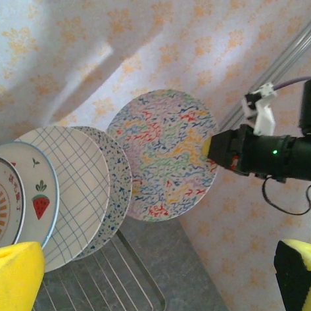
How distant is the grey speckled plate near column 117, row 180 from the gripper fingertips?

38 cm

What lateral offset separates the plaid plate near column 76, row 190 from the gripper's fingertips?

14 cm left

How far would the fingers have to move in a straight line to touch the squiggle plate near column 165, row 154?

39 cm

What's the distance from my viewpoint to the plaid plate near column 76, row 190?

43 cm

